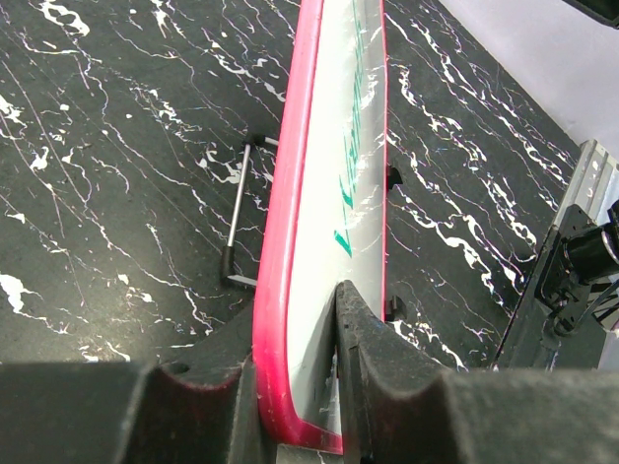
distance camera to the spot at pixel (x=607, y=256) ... 48.9 cm
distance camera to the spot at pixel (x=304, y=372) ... 9.4 cm
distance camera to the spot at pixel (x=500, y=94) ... 65.3 cm
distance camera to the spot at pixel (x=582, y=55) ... 64.7 cm
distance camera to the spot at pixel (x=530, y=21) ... 65.7 cm
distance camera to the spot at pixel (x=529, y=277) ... 51.2 cm
